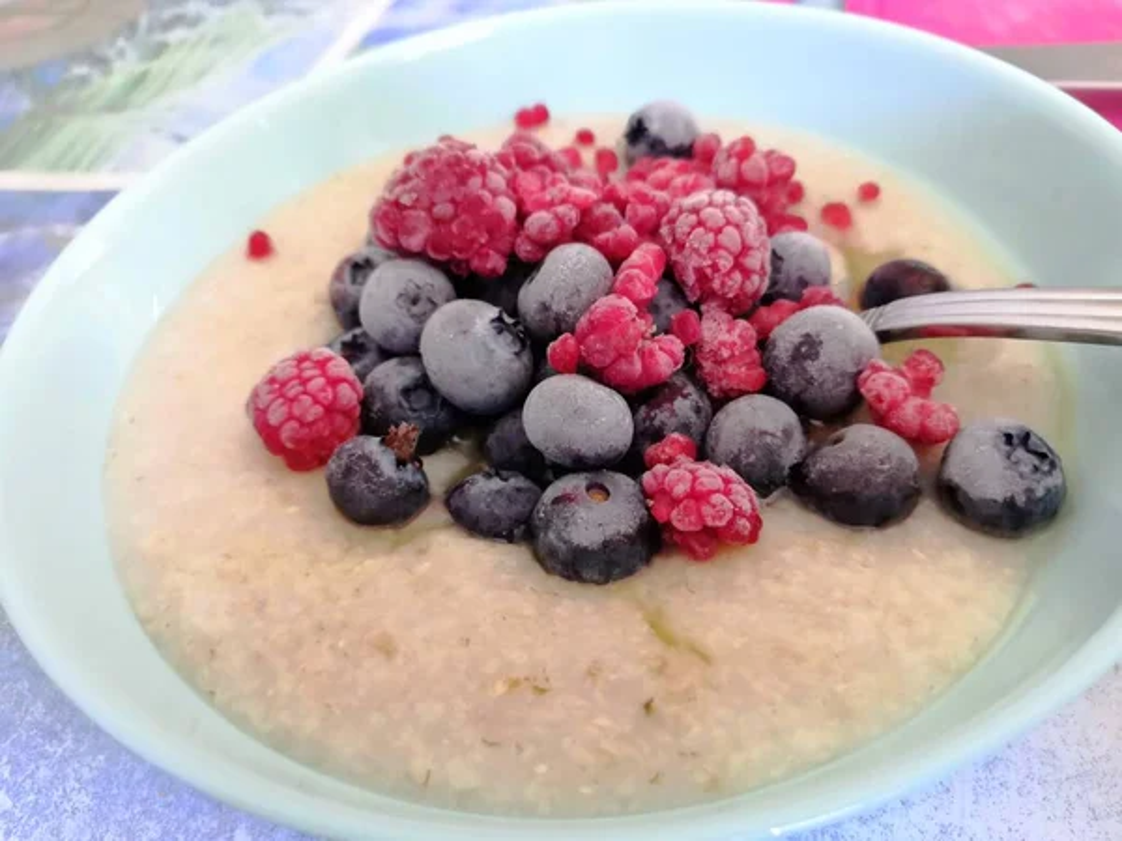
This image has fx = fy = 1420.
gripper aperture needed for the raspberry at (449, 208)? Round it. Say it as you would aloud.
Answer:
two centimetres
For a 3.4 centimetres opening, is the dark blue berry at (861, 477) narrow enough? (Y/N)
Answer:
Y
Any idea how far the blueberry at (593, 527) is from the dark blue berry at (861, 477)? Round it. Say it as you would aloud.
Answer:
three centimetres
